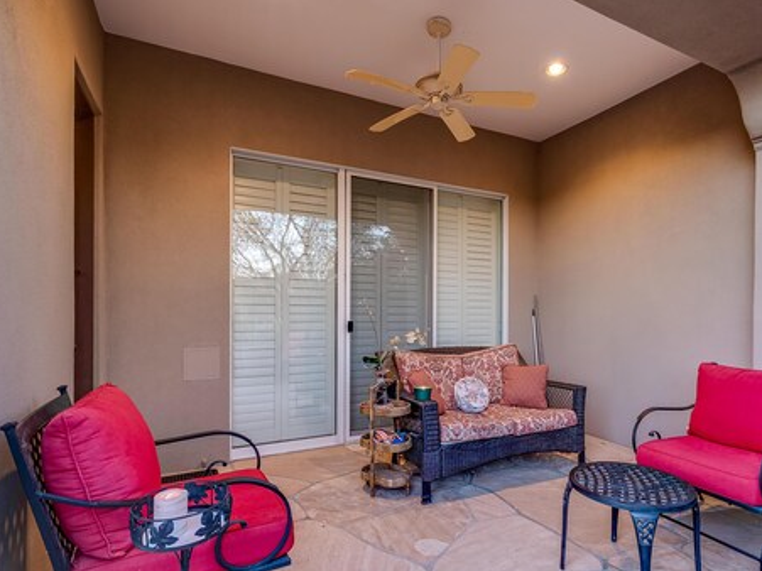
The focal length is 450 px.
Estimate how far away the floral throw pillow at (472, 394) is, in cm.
347.7
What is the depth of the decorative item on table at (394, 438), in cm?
311.2
